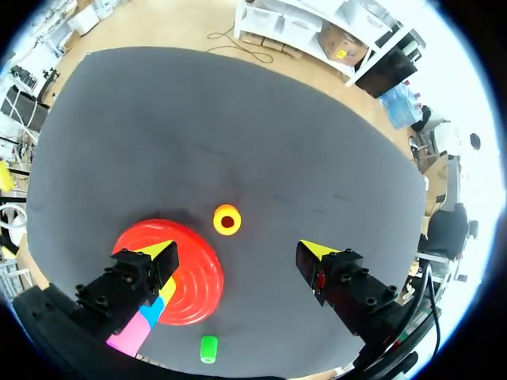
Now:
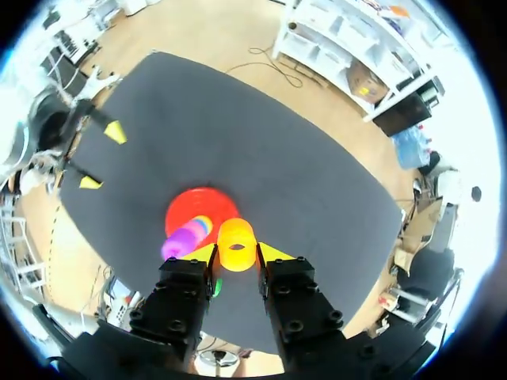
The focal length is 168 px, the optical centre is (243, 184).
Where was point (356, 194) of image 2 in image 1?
[380, 171]
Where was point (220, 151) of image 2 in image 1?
[161, 151]
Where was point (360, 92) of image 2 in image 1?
[337, 56]
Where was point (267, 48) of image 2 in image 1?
[227, 30]
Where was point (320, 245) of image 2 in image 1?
hidden
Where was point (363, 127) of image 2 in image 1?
[347, 93]
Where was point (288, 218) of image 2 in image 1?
[295, 234]
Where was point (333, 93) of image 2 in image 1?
[309, 62]
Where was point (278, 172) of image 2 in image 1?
[263, 164]
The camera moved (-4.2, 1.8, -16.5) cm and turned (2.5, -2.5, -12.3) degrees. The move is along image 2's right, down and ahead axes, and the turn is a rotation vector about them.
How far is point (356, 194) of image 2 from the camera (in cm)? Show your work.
In image 1: (380, 171)
Lens distortion: too large to triangulate
Depth ≈ 41.0 cm
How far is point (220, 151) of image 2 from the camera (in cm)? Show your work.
In image 1: (161, 151)
Lens distortion: too large to triangulate
Depth ≈ 39.0 cm
